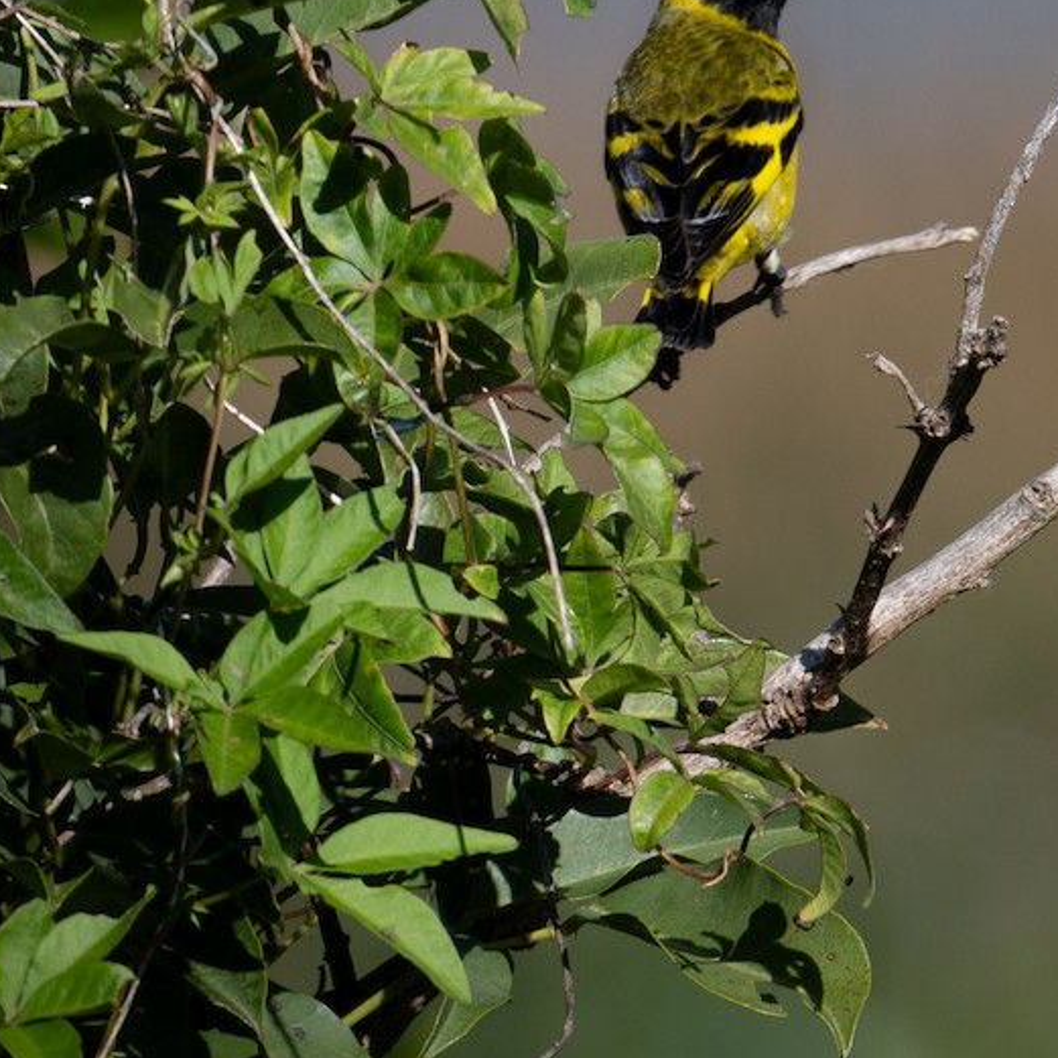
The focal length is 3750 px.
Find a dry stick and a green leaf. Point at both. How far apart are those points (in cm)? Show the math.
Dry stick: pixel (973, 346), depth ≈ 84.3 cm
Green leaf: pixel (750, 941), depth ≈ 82.5 cm
Gap in the image plane ≈ 13.9 cm
Depth gap = 84.3 − 82.5 = 1.8 cm
Straight-line distance = √(gap in the image plane² + depth gap²) = √(13.9² + 1.8²) = 14.0 cm
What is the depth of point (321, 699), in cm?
70.0
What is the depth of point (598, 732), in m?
0.79
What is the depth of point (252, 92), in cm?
77.7
